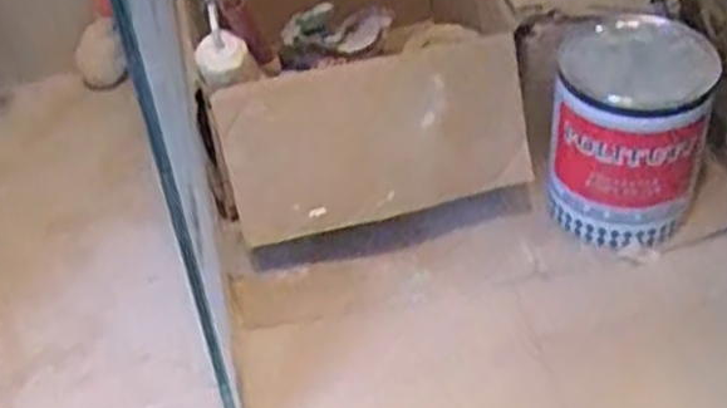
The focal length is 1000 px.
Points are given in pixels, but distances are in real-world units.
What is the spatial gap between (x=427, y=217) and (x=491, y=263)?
0.09m

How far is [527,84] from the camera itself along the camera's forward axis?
1105 millimetres

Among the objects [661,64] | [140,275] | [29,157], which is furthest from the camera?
[29,157]

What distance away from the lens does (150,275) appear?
1.16m

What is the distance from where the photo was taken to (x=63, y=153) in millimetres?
1341

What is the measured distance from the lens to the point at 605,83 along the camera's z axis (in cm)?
104.5

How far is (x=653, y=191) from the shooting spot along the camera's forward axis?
42.13 inches

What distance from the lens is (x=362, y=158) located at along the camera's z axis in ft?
3.50

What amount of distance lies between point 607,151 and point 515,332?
0.699 feet

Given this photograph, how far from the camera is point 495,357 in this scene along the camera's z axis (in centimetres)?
103.4

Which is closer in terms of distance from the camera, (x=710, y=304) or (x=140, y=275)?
(x=710, y=304)

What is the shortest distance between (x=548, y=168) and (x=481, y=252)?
0.12 meters

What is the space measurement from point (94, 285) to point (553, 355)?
53.1 cm

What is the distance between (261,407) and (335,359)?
3.58 inches

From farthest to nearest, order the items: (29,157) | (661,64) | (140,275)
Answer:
1. (29,157)
2. (140,275)
3. (661,64)

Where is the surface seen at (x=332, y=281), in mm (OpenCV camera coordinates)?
(-35, 87, 1111)

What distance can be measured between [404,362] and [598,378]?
0.640 ft

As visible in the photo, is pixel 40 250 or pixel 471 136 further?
pixel 40 250

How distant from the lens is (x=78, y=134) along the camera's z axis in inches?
53.03

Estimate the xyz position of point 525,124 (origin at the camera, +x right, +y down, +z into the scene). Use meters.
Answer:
(0.180, -0.088, 1.110)

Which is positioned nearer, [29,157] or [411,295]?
[411,295]

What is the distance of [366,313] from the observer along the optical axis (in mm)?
1077

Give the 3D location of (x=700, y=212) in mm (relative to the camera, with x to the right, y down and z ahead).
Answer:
(400, 10, 1192)
